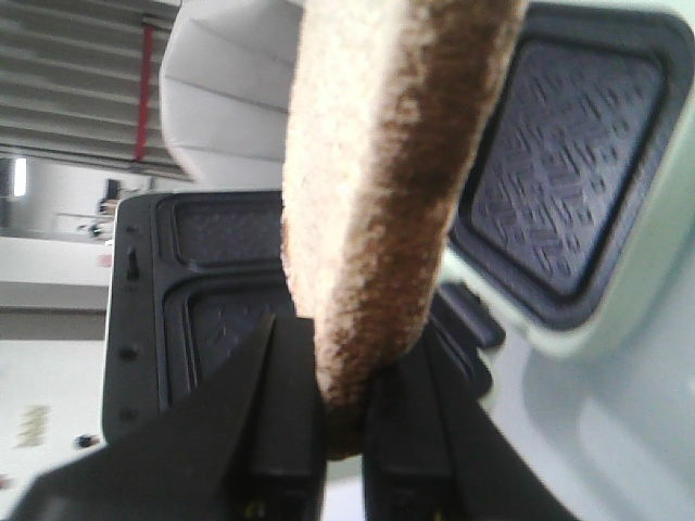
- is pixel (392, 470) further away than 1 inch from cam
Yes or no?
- Yes
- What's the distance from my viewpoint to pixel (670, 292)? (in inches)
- 10.1 inches or so.
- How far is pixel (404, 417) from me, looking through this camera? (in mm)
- It's about 81 millimetres away.
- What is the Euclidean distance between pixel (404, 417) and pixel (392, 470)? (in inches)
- About 0.4 inches, straight-line.
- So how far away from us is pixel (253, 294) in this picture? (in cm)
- Maybe 29.5 centimetres.
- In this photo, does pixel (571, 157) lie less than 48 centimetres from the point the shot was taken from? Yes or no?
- Yes
